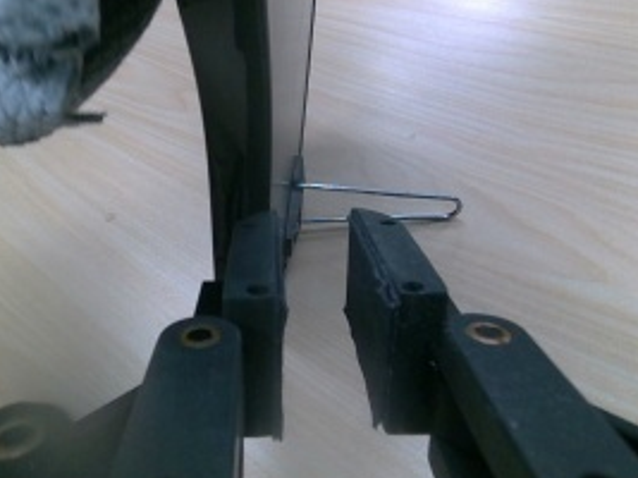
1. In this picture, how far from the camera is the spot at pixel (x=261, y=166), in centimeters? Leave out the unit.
9.5
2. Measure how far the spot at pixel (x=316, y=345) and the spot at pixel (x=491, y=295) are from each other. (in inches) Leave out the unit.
2.8
